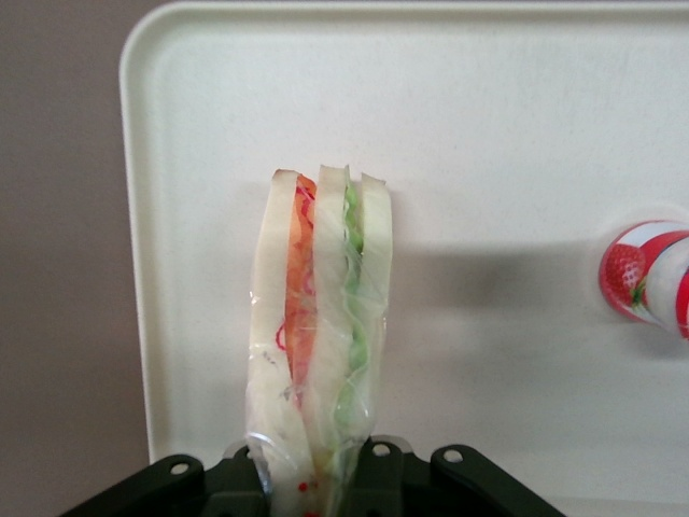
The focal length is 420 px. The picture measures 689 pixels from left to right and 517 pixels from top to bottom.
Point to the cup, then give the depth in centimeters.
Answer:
[648,275], 17.0 centimeters

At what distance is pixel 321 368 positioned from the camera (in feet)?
0.393

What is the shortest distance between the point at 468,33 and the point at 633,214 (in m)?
0.116

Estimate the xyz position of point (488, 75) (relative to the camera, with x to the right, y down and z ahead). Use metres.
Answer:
(0.065, -0.087, 0.191)

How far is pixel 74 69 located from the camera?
0.668 ft

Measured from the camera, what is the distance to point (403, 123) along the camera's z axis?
19.7 cm

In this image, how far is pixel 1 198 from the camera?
0.713ft

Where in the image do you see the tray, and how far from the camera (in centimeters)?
(517,129), 19.5 centimeters

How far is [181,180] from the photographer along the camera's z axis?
206mm

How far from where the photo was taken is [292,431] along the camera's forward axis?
4.39 inches

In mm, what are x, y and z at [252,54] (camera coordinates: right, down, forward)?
(-45, -98, 194)

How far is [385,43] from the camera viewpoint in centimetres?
19.1

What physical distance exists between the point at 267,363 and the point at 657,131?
20.2 centimetres

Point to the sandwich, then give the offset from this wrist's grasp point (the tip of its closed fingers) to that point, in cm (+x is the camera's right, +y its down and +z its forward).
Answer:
[321, 335], offset (0.4, -3.1, -3.9)

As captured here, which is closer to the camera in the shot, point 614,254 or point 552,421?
point 614,254

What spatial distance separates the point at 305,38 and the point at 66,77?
0.120m

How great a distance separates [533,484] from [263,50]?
265 millimetres

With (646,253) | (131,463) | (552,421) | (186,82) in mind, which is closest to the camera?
(646,253)

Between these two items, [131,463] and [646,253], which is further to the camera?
[131,463]

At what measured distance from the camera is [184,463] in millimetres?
108
